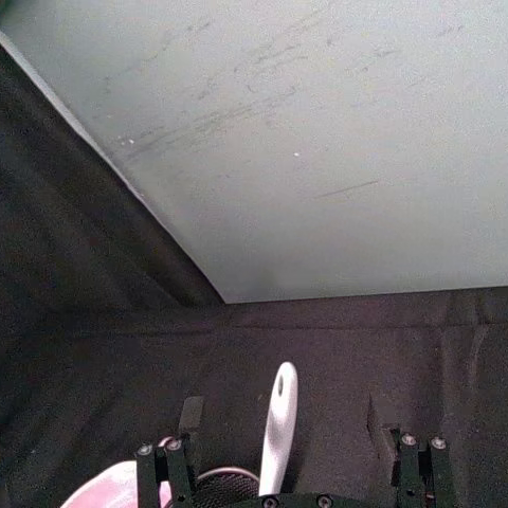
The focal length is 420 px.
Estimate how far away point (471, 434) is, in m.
0.281
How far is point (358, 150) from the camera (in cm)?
66.2
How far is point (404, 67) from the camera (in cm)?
54.9
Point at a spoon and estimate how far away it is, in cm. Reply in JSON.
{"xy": [279, 429], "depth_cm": 17.8}
